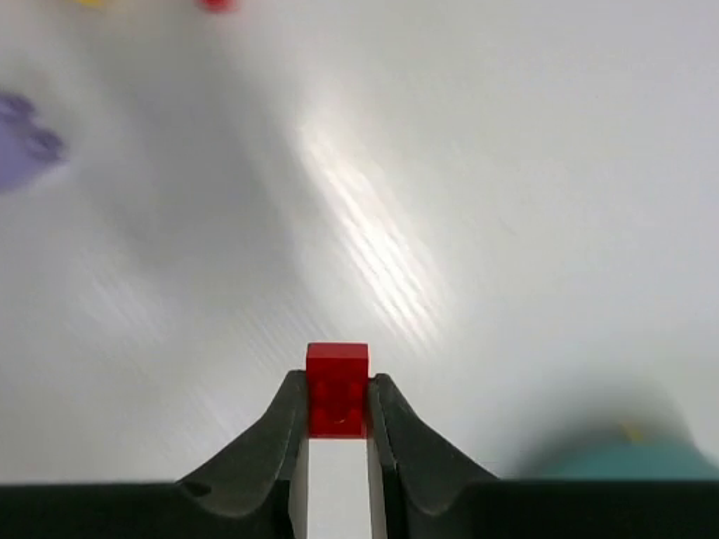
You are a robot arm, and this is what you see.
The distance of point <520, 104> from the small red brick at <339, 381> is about 16.5cm.
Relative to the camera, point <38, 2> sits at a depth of 20.7cm.
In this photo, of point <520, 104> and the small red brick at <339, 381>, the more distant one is point <520, 104>.
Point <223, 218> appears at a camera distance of 23.7cm.
